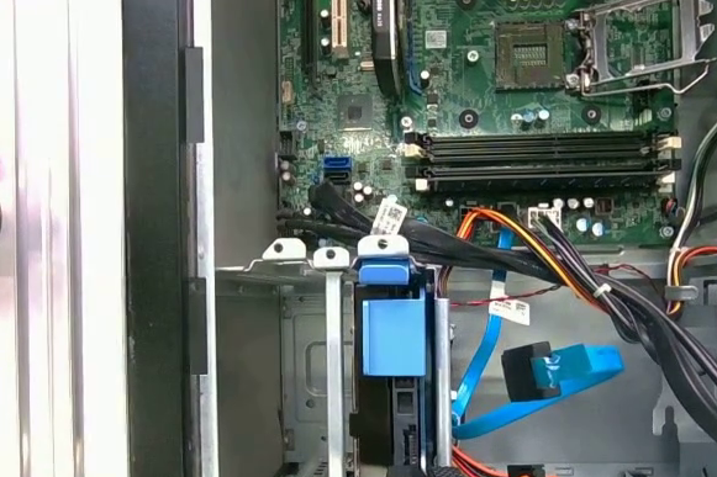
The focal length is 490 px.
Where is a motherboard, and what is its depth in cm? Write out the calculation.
Pixel: (446, 105)
Edge pixels: (280, 123), (675, 123)
Size in the image = 675 - 280 = 395 px
Physical size ≈ 24.3 cm
Depth = focal length · physical size / size in the image = 490 · 24.3 / 395 = 30.1 cm
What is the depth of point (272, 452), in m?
0.29
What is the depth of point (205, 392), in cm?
16.0
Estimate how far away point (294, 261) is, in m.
0.17
